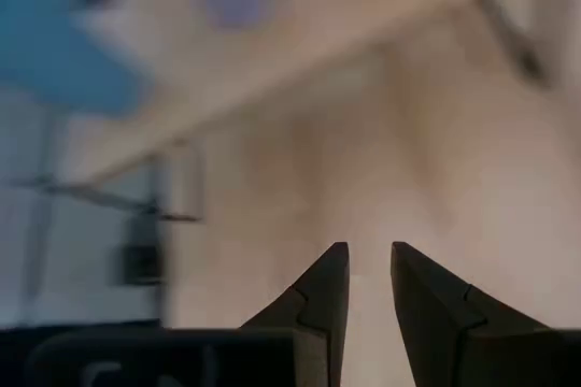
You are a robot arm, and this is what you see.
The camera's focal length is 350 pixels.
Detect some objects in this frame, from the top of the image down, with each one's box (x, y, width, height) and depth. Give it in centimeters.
blue object: [0, 0, 143, 116], 23.3 cm
black plastic part: [116, 210, 49, 76], 39.8 cm

